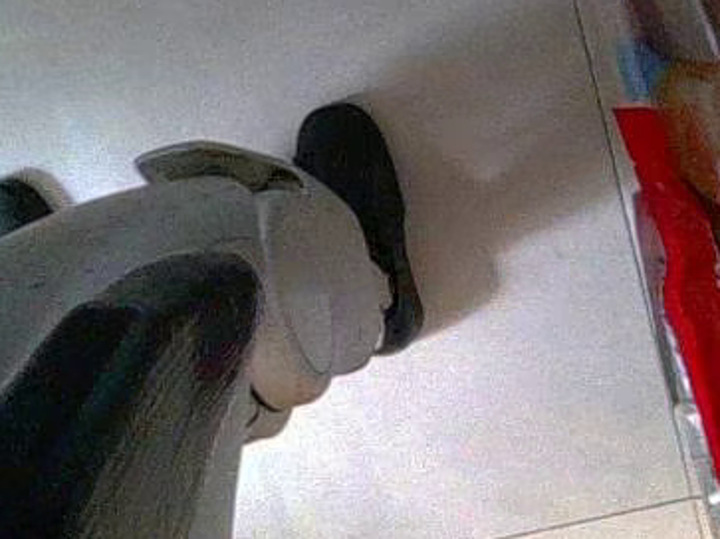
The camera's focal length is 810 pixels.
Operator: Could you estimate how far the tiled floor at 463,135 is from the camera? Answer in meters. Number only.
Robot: 0.609
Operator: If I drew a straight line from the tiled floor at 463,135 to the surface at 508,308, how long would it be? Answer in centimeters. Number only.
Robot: 14.5
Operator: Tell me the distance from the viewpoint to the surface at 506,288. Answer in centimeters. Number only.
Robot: 64.3
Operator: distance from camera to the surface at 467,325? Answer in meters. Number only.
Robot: 0.658
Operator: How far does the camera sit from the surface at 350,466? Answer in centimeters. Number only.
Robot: 71.4
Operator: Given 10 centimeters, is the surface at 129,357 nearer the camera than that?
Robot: Yes
